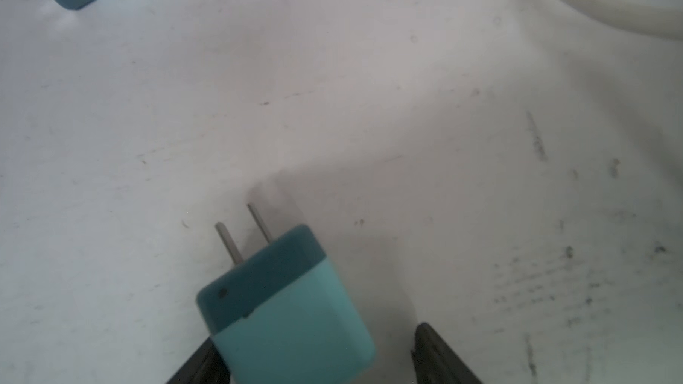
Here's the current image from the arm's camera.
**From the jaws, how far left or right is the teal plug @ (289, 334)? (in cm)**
0.9 to the left

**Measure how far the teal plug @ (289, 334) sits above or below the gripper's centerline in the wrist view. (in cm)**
1.9 up

